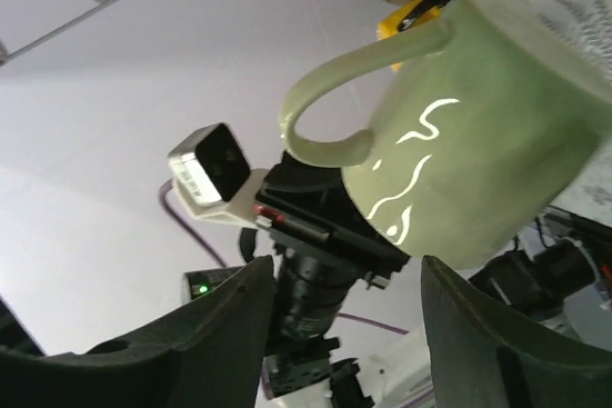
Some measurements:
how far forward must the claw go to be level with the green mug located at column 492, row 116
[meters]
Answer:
0.039
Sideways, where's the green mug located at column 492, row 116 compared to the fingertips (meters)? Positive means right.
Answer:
+0.050
